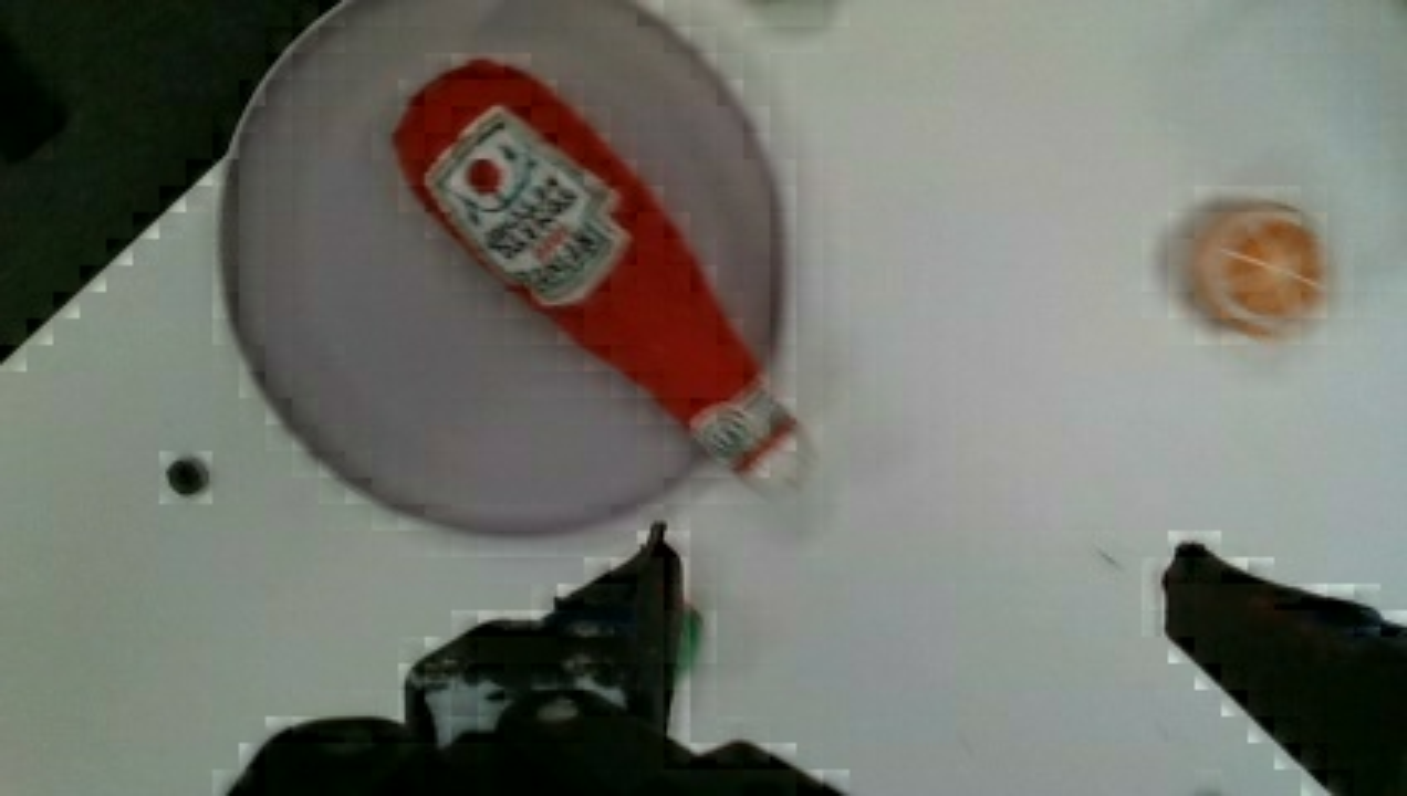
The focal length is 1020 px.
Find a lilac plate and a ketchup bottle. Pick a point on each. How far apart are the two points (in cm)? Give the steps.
Lilac plate: at (333, 399), depth ≈ 42.9 cm
Ketchup bottle: at (592, 263), depth ≈ 40.6 cm
Gap across the image ≈ 12.3 cm
Depth gap = 42.9 − 40.6 = 2.3 cm
Straight-line distance = √(gap across the image² + depth gap²) = √(12.3² + 2.3²) = 12.5 cm
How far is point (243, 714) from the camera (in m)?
0.43
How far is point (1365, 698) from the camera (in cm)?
12.1
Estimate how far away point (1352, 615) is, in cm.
13.2
